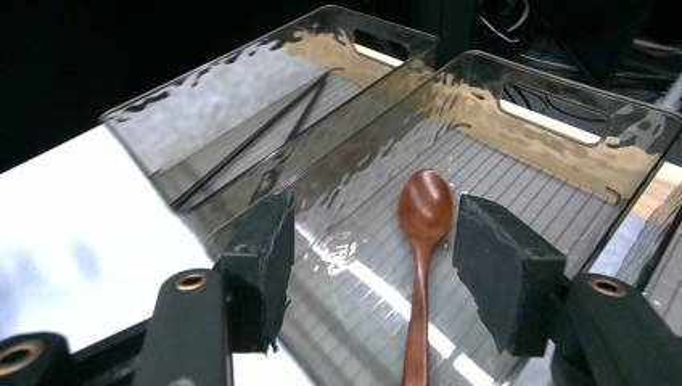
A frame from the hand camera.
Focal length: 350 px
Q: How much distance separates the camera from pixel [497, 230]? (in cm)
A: 8.1 centimeters, roughly.
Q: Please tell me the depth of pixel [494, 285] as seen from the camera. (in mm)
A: Around 81 millimeters.
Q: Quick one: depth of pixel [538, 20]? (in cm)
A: It's about 151.0 centimeters away.
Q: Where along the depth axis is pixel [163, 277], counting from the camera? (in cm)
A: It's roughly 27.3 centimeters from the lens.
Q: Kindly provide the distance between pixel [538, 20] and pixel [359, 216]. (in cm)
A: roughly 168.1 centimeters
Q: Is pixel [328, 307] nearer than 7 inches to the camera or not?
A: No
